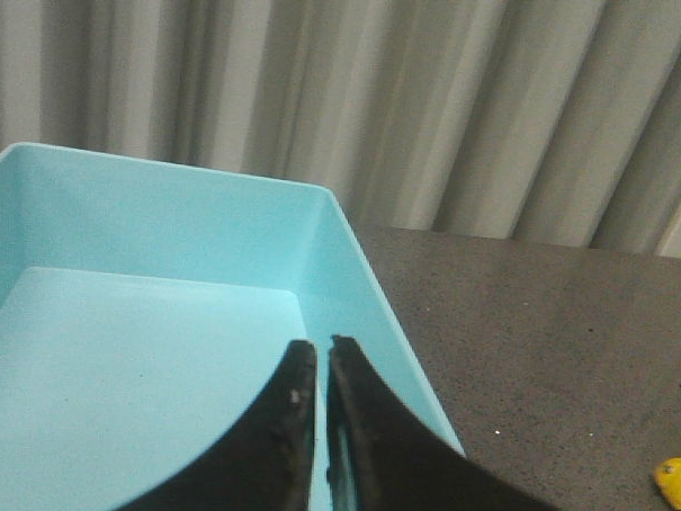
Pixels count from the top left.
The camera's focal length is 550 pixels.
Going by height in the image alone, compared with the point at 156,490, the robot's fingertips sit higher.
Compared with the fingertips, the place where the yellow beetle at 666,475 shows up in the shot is lower.
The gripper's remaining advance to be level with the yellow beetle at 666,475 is 19.8 centimeters.
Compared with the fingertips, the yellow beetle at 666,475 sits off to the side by 23.5 centimeters right.
